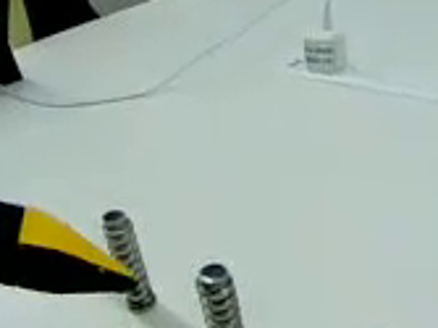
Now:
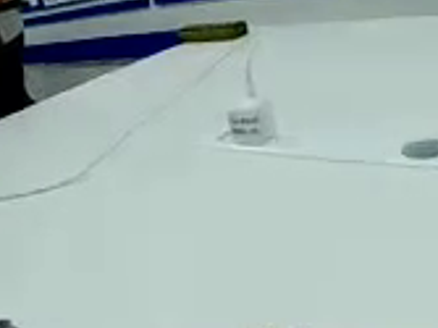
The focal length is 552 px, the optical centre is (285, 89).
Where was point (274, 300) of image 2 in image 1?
[350, 215]
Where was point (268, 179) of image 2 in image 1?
[342, 107]
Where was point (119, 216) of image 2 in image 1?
[199, 128]
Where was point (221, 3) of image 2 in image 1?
out of view
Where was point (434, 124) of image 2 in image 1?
out of view
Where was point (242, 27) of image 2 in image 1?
out of view
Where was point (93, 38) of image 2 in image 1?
out of view
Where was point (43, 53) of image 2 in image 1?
out of view
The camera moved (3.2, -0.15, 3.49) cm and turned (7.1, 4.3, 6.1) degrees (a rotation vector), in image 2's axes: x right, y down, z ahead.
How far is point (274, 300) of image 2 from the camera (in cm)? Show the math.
Match in image 1: (350, 215)
Lens distortion: too large to triangulate
Estimated depth ≈ 29.1 cm
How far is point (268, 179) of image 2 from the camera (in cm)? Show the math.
Match in image 1: (342, 107)
Lens distortion: small
Without the rotation = (342, 107) rotated by (-7.1, -4.3, -6.1) degrees = (306, 172)
Disparity in x = 306 - 268 = 38 px
Pixels from centre = 306 - 285 = 21 px
Depth = (focal length * move right - pixels from centre * move ahead) / disparity = (552 * 3.2 - 21 * 3.49) / 38 = (1766.4 - 73.29) / 38 = 1693.11 / 38 = 44.6 cm
